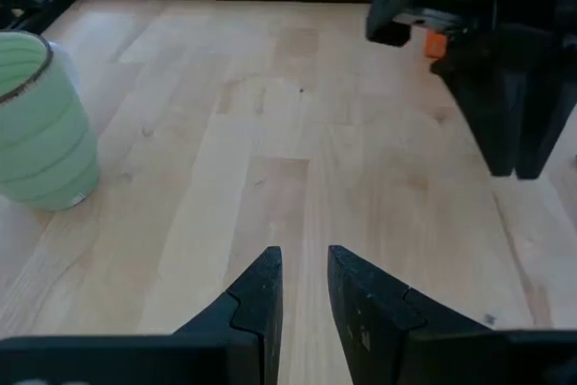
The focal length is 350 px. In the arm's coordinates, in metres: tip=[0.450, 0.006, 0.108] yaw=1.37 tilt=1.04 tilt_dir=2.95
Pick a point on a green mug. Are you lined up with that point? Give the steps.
Green mug: at (6, 122)
Going straight down, the gripper lands at: (290, 355)
Error right in the image ≈ -0.153 m
Error up in the image ≈ 0.094 m
Image right, in the arm's axes = (cos(yaw), sin(yaw)) = (cos(1.37), sin(1.37)) = (0.199, 0.980)
Image up, in the arm's axes = (-sin(yaw), cos(yaw)) = (-0.980, 0.199)
Move = error right · image right + error up · image up = -0.153 · (0.199, 0.980) + 0.094 · (-0.980, 0.199) = (-0.123, -0.131) m
Target = tip + move = (0.450, 0.006) + (-0.123, -0.131) = (0.327, -0.125) m
Distance to move = √((-0.123)² + (-0.131)²) = 0.180 m
Lined up (within 0.02 m)? 0.180 ≥ 0.02, so no
